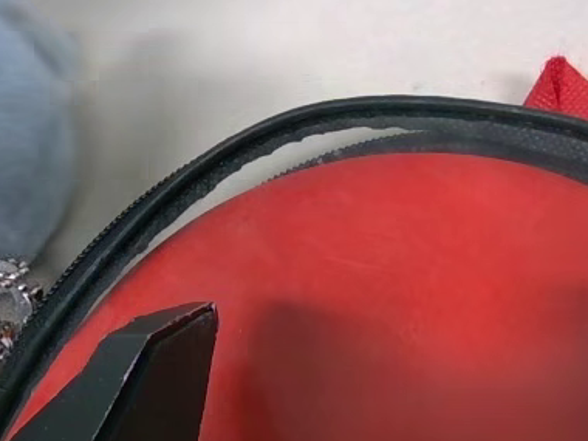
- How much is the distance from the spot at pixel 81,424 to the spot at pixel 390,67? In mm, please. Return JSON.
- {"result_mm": 140}
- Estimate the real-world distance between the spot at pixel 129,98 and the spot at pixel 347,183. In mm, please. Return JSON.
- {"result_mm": 94}
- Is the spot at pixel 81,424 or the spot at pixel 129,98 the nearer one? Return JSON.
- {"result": "spot at pixel 81,424"}
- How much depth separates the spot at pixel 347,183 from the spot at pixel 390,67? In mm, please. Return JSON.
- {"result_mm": 52}
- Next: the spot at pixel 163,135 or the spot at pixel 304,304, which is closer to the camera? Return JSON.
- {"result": "spot at pixel 304,304"}
